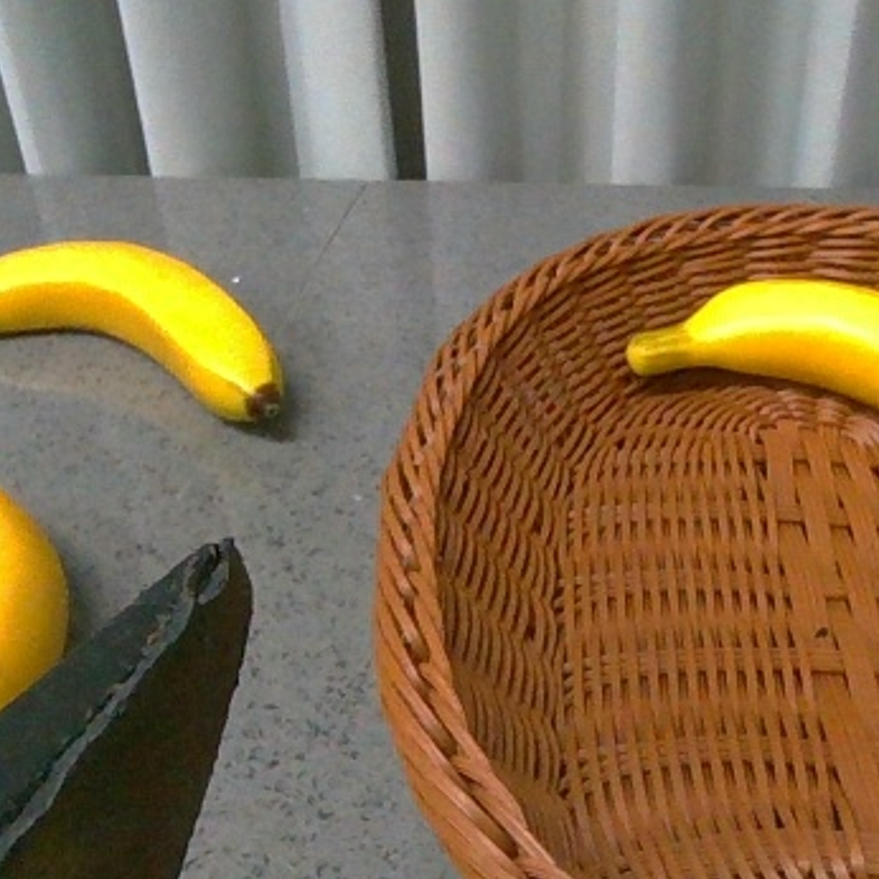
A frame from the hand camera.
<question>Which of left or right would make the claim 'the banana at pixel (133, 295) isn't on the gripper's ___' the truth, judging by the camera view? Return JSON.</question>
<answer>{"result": "right"}</answer>
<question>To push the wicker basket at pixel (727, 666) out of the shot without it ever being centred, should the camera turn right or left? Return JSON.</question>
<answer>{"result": "left"}</answer>
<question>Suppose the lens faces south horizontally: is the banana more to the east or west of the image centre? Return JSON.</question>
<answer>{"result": "east"}</answer>
